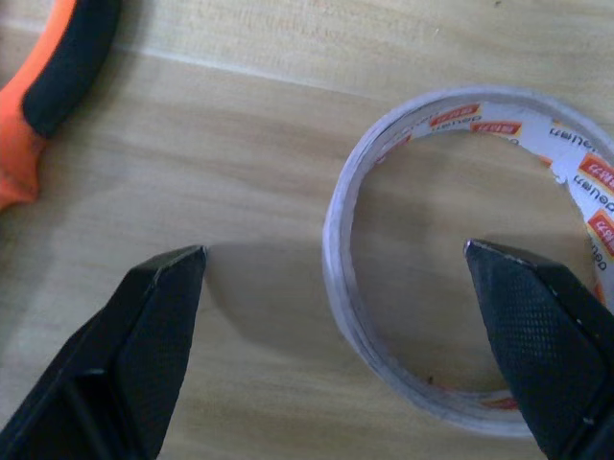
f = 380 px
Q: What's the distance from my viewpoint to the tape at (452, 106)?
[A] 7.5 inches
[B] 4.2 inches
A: B
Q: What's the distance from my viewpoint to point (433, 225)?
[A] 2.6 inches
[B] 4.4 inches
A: B
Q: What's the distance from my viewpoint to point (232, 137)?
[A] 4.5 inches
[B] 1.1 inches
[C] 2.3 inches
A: A
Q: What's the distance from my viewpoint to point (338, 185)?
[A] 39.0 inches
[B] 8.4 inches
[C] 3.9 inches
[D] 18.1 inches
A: C
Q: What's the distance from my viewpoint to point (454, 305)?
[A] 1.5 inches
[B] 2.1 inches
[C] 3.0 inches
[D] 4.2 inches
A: D
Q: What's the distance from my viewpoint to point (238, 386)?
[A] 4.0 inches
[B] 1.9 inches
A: A
